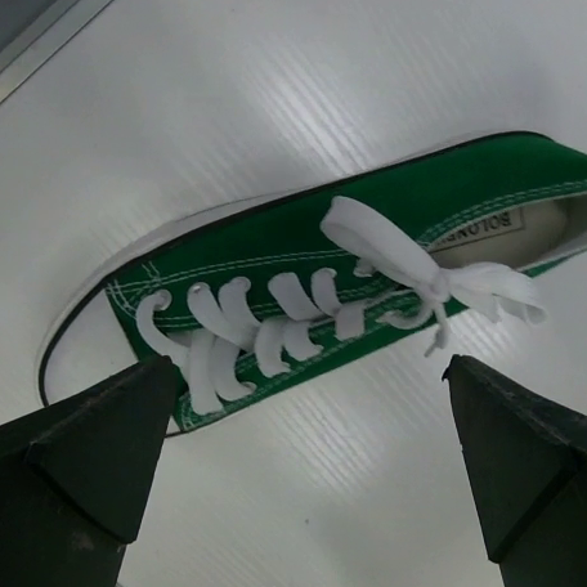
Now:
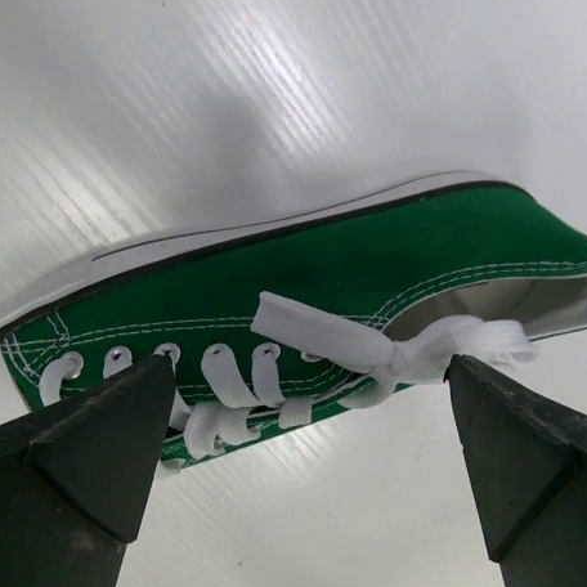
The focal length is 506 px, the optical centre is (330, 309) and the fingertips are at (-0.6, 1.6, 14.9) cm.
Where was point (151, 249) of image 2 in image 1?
[228, 209]
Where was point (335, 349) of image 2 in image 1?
[385, 259]
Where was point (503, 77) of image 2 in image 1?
[525, 49]
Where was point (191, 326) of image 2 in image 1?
[259, 262]
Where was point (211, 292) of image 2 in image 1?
[278, 233]
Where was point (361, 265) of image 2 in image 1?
[402, 201]
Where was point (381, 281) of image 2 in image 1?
[421, 214]
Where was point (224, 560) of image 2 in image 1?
[292, 516]
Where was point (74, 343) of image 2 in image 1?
[163, 282]
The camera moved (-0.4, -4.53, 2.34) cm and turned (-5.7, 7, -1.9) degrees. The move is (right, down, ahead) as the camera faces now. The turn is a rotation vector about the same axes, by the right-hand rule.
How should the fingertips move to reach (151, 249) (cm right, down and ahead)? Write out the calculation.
Same point in image 1: (228, 209)
Lens distortion: small
Without the rotation = (228, 209) rotated by (5.7, -7, 1.9) degrees = (163, 146)
Parallax in y = 146 - 249 = -103 px
Pixels from centre = 146 - 309 = -163 px
Depth = (focal length * move down - pixels from centre * move ahead) / parallax = (506 * (-4.53) - (-163) * 2.34) / (-103) = (-2292.18 - (-381.42)) / (-103) = -1910.76 / (-103) = 18.6 cm
Right of the camera = (x - centre x) * depth / focal length = (151 - 330) * 18.6 / 506 = -6.6 cm
Down from the camera = (y - centre y) * depth / focal length = (249 - 309) * 18.6 / 506 = -2.2 cm
From the fingertips = (right, down, depth) - fingertips = (-6.6, -2.2, 18.6) - (-0.6, 1.6, 14.9) = (-6.0, -3.8, 3.7) cm
Between the fingers? no
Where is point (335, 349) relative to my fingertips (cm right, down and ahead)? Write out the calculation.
Same point in image 1: (385, 259)
Lens distortion: small
Without the rotation = (385, 259) rotated by (5.7, -7, 1.9) degrees = (326, 209)
Parallax in y = 209 - 349 = -140 px
Pixels from centre = 209 - 309 = -100 px
Depth = (focal length * move down - pixels from centre * move ahead) / parallax = (506 * (-4.53) - (-100) * 2.34) / (-140) = (-2292.18 - (-234)) / (-140) = -2058.18 / (-140) = 14.7 cm
Right of the camera = (x - centre x) * depth / focal length = (335 - 330) * 14.7 / 506 = 0.1 cm
Down from the camera = (y - centre y) * depth / focal length = (349 - 309) * 14.7 / 506 = 1.2 cm
From the fingertips = (right, down, depth) - fingertips = (0.1, 1.2, 14.7) - (-0.6, 1.6, 14.9) = (0.7, -0.4, -0.2) cm
Between the fingers? yes
